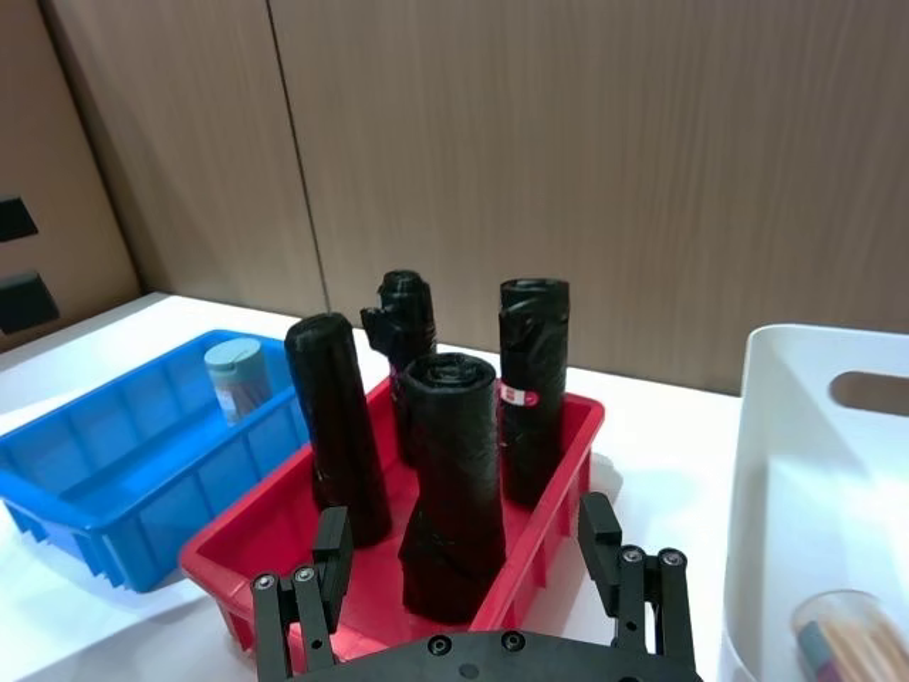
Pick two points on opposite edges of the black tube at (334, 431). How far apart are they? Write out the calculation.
Real span ≈ 3.8 cm
Opposite edges: (310, 437), (370, 424)
Span in the image = √((370 − 310)² + (437 − 424)²) = 61 px
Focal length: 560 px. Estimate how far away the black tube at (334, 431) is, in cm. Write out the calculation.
Distance = focal length × real span / span in the image = 560 × 3.8 / 61 = 34.9 cm
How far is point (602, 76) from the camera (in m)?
0.456
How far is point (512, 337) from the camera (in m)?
0.360
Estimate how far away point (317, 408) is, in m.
0.336
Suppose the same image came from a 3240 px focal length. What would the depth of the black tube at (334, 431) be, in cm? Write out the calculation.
Distance = focal length × real span / span in the image = 3240 × 3.8 / 61 = 201.8 cm
